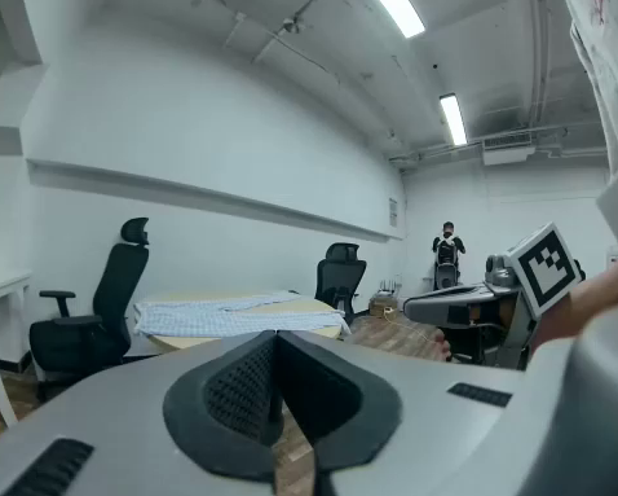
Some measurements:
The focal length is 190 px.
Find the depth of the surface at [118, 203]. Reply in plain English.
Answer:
From the viewpoint of this photo, the surface at [118, 203] is 98.5 centimetres away.
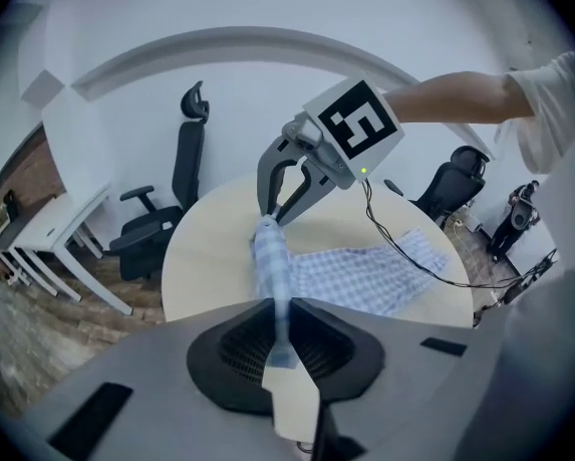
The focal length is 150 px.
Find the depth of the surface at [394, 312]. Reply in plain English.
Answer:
From the viewpoint of this photo, the surface at [394, 312] is 26.3 centimetres away.
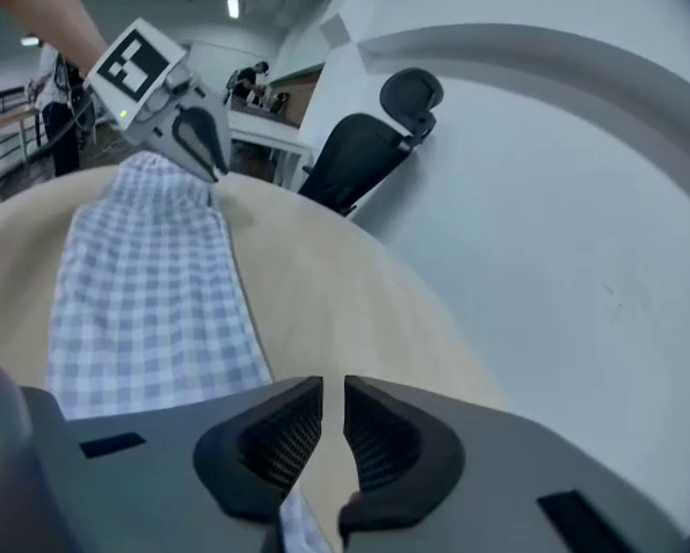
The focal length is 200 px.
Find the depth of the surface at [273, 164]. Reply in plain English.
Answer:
From the viewpoint of this photo, the surface at [273, 164] is 290.3 centimetres away.
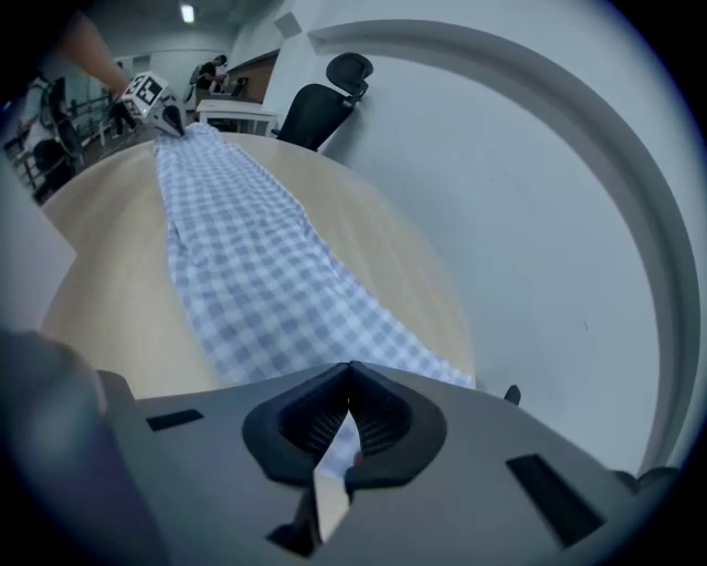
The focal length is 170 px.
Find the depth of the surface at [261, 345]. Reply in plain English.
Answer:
From the viewpoint of this photo, the surface at [261, 345] is 12.6 centimetres away.
